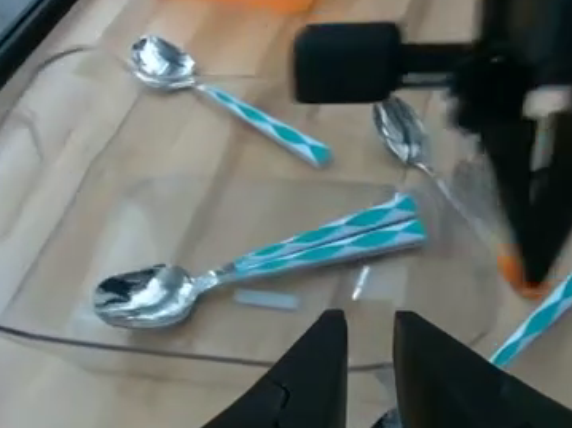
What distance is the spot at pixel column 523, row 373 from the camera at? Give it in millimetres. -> 269
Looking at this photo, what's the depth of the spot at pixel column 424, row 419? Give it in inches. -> 3.1
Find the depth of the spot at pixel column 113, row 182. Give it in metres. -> 0.392
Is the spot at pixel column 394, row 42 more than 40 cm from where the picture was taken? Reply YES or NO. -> NO
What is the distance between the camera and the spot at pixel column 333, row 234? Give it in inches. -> 12.9
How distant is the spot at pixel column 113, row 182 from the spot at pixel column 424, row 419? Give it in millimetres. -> 350
